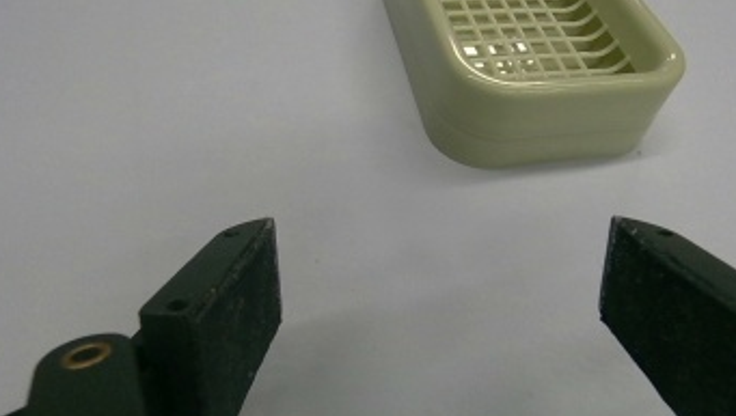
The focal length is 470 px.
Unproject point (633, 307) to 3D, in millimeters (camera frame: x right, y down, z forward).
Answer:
(50, 19, 85)

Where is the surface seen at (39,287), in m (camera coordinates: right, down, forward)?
(-0.089, 0.022, 0.131)

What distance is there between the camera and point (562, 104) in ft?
0.471

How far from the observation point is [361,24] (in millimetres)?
205

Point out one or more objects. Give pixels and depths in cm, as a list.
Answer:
- dish (534,59): 17.1 cm

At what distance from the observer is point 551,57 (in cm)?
17.4

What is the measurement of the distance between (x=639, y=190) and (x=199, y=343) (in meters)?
0.154

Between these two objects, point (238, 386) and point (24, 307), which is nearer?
point (238, 386)

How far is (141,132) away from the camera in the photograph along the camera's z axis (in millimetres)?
165

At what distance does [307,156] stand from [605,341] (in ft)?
0.358

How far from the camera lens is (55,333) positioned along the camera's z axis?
0.407 feet

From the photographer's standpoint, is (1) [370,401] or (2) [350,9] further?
(2) [350,9]

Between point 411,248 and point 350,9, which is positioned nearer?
point 411,248

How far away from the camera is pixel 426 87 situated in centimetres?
16.6

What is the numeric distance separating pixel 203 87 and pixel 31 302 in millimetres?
91

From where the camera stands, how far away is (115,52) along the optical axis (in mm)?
187

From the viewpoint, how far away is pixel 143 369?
6.5 cm

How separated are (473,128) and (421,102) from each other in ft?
0.093
